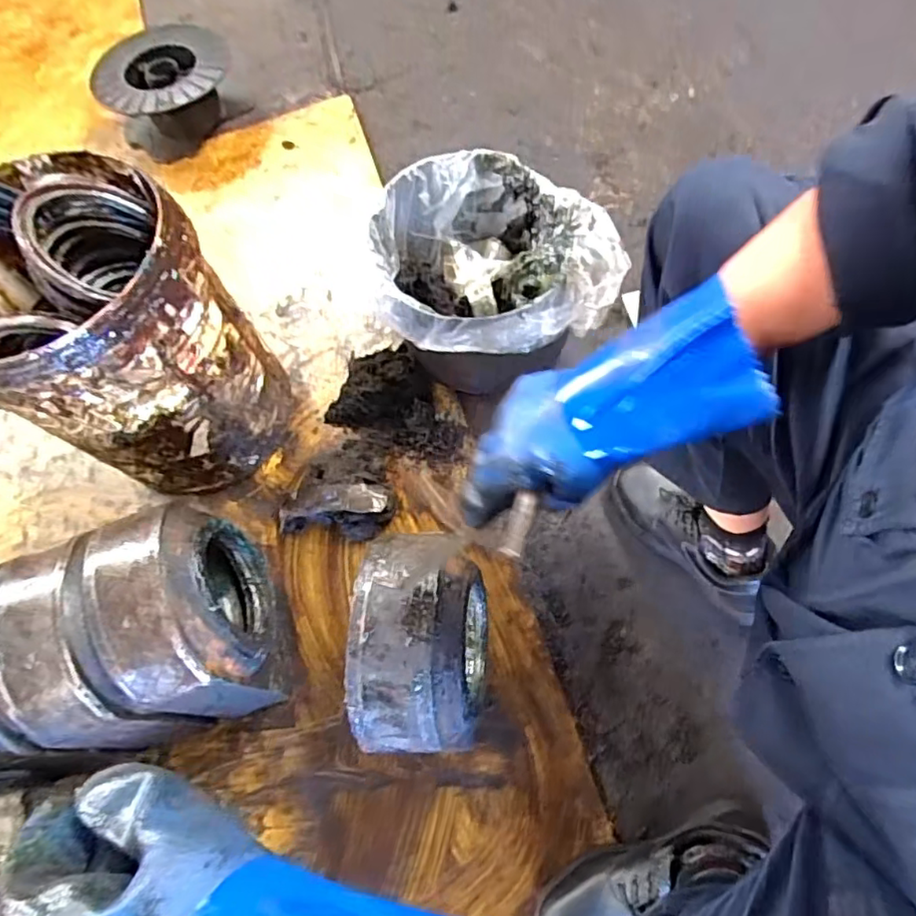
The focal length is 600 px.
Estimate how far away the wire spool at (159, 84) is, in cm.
114.2
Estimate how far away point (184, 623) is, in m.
0.626
